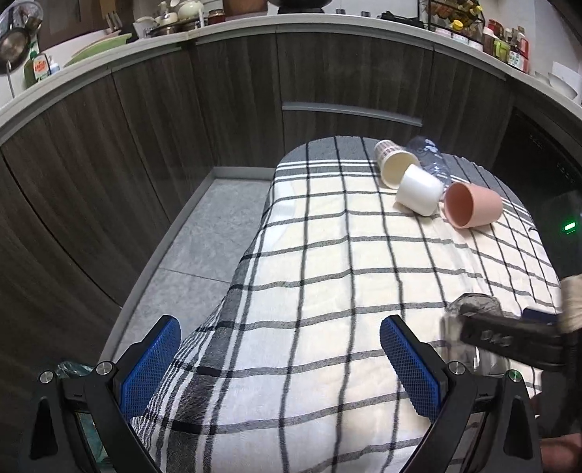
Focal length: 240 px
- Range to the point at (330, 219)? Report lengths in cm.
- Roughly 34.8 centimetres from the viewpoint.
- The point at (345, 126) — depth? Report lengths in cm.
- Approximately 93.8 centimetres.
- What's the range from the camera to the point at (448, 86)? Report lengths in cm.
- Roughly 67.1 centimetres from the viewpoint.
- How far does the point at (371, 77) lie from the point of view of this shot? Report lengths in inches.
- The depth is 29.6 inches.
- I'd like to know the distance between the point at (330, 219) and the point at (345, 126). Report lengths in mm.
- My estimate is 756 millimetres.
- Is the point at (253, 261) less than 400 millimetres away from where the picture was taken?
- yes
